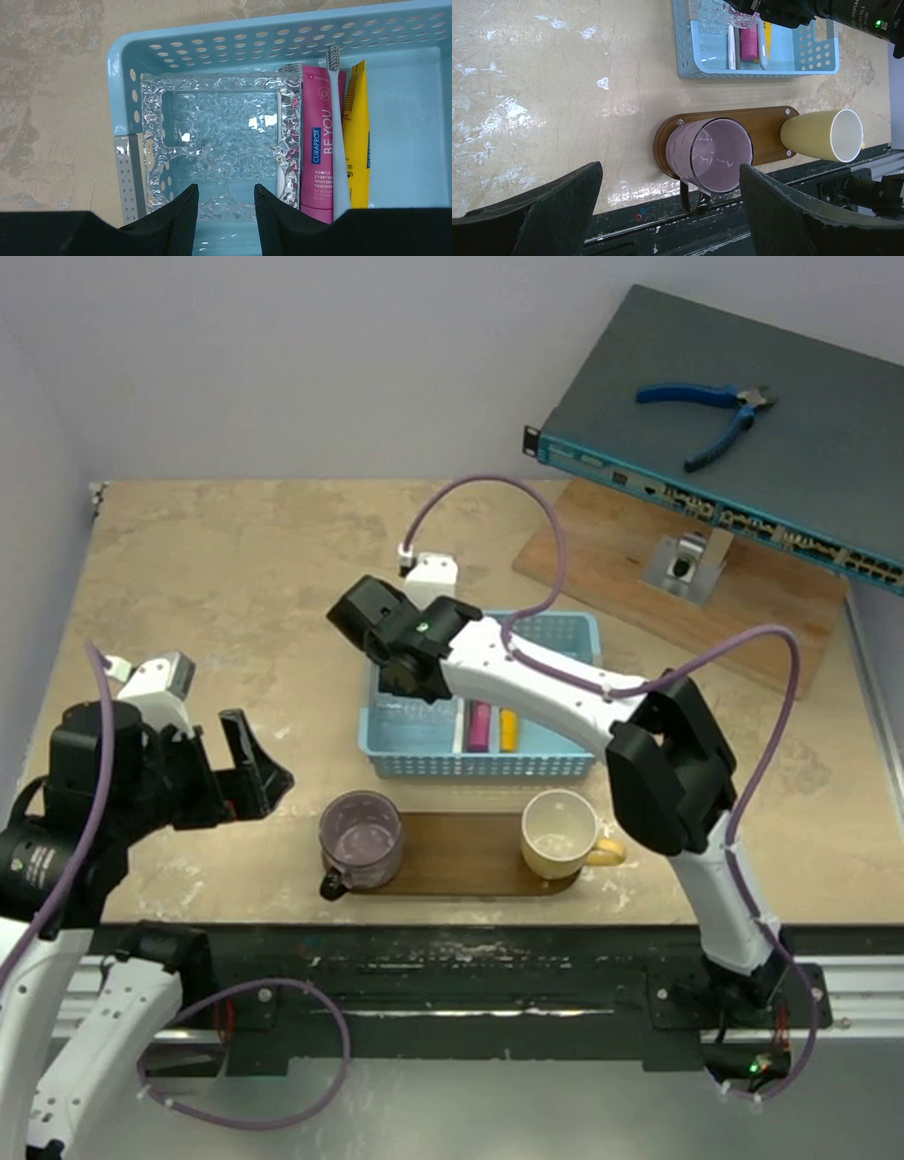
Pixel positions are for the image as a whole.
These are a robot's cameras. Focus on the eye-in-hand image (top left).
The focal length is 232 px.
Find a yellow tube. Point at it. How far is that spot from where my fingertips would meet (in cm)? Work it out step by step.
Where the fingertips would meet: pixel (226, 187), depth ~ 14.6 cm
Yellow tube: pixel (355, 144), depth ~ 19.4 cm
Forward = object depth - fingertip depth = 19.4 - 14.6 = 4.8 cm
Right of the fingertips ~ 10.9 cm
Down from the fingertips ~ -2.5 cm
Total distance = sqrt(forward**2 + right**2 + down**2) = sqrt(4.8**2 + 10.9**2 + (-2.5)**2) = 12.2 cm
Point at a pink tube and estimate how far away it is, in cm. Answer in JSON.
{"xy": [318, 144], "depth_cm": 20.2}
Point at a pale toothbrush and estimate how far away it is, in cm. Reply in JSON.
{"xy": [337, 133], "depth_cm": 19.8}
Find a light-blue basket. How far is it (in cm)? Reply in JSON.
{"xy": [267, 37], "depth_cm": 16.5}
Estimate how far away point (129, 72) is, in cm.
15.6
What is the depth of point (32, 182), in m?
0.242
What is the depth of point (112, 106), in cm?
14.9
